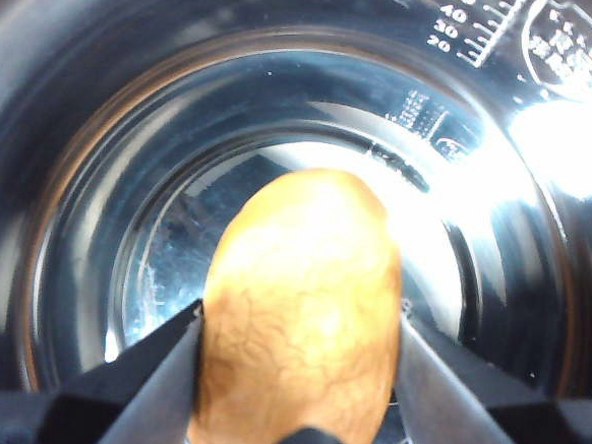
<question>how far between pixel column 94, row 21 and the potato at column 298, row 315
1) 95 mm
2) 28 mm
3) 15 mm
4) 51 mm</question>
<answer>1</answer>
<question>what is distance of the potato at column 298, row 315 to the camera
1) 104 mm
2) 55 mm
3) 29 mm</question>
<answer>1</answer>
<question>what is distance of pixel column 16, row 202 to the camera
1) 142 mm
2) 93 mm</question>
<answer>1</answer>
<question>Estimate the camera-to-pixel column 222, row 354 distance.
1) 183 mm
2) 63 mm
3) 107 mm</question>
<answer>3</answer>
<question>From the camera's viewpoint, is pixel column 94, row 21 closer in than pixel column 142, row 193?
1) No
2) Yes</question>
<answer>2</answer>
